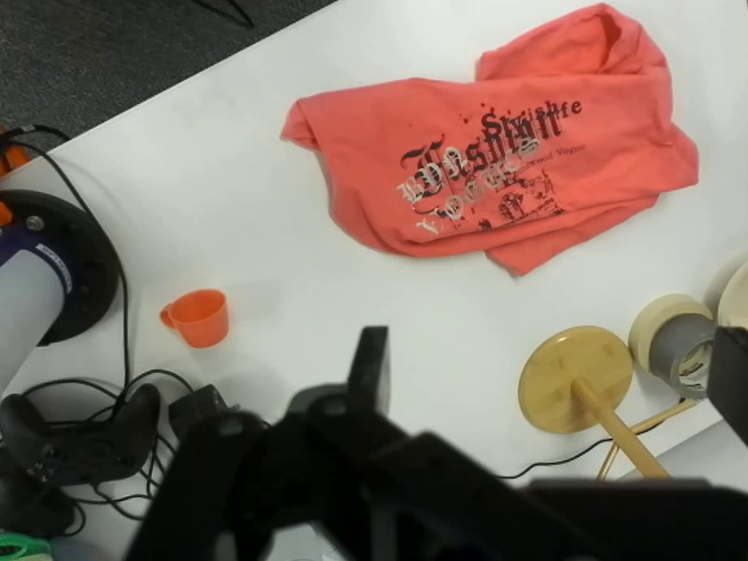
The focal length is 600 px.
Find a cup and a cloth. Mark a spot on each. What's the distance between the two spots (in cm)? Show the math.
Cup: pixel (203, 321), depth ≈ 60.3 cm
Cloth: pixel (494, 167), depth ≈ 65.6 cm
Offset across the image ≈ 34.2 cm
Depth offset = 65.6 − 60.3 = 5.3 cm
Straight-line distance = √(offset across the image² + depth offset²) = √(34.2² + 5.3²) = 34.6 cm
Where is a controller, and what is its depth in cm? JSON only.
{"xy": [84, 447], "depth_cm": 63.9}
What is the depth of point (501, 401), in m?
0.803
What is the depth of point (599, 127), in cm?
66.7
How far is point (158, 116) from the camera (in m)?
0.581
